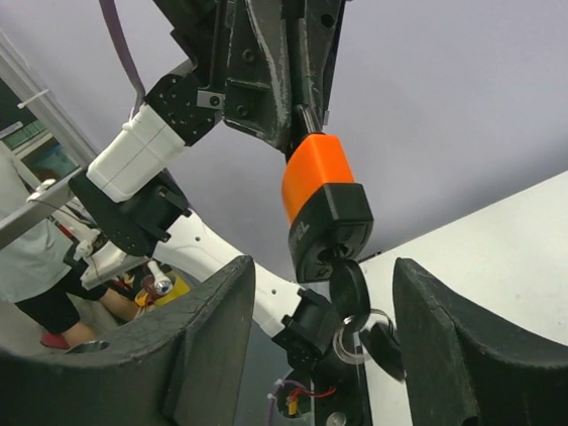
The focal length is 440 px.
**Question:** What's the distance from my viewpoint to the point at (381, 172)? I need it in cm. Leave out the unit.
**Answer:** 79.6

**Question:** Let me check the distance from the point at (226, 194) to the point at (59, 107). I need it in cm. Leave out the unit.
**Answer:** 30.3

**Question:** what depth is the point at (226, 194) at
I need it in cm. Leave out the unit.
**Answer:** 83.3

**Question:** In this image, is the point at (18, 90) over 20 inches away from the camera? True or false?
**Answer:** True.

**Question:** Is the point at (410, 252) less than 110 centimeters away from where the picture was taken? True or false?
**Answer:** True.

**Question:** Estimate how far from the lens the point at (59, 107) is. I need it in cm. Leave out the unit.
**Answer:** 74.5

